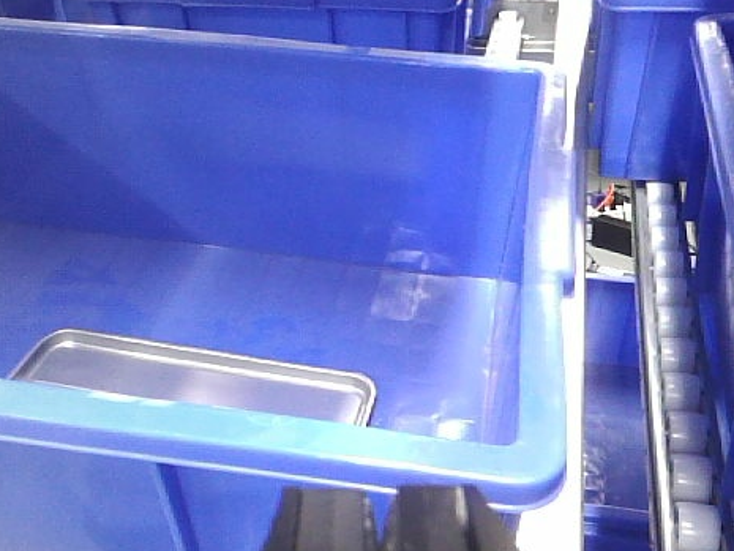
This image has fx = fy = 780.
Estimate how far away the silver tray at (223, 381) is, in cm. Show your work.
Physical size ~ 23.6 cm
Endpoints: (31, 352), (372, 405)
Size in the image = sqrt((372 - 31)**2 + (405 - 352)**2) = 345 px
Distance = focal length * physical size / size in the image = 780 * 23.6 / 345 = 53.4 cm
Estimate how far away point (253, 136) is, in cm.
56.2
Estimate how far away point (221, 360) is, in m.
0.52
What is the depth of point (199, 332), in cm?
56.2
